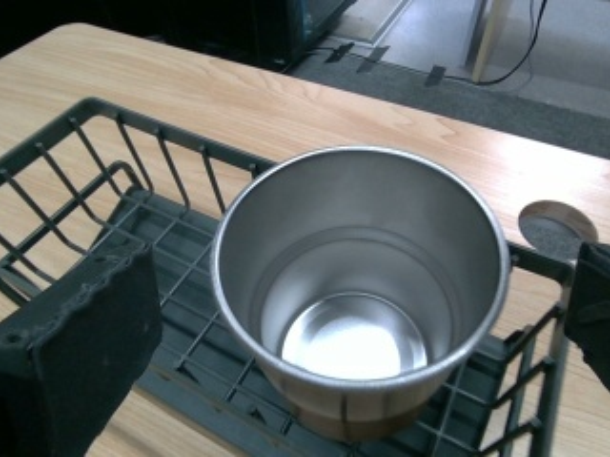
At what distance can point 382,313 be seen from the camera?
0.545 ft

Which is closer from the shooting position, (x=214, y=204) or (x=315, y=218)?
(x=315, y=218)

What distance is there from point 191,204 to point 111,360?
0.782 ft

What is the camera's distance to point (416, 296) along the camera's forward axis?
6.16 inches

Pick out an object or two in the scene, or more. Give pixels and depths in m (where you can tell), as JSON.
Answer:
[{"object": "shiny round steel cup", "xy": [359, 286], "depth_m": 0.170}, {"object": "dark wire basket", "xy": [67, 181]}]

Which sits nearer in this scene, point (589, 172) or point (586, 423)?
point (586, 423)

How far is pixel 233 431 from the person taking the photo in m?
0.191

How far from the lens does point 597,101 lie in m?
1.346

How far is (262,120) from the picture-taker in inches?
14.10

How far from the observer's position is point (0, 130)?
37.3 centimetres

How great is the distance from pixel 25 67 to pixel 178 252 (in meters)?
0.350

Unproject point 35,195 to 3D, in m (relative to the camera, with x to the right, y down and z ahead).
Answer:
(-0.203, -0.025, 0.323)

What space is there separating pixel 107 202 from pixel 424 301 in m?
0.256

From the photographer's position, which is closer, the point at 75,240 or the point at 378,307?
the point at 378,307

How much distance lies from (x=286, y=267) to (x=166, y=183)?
7.71 inches

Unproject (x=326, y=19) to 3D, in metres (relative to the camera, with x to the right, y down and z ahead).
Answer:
(0.087, -0.807, 1.592)

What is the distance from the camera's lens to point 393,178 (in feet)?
0.458

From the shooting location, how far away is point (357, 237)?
0.159 meters
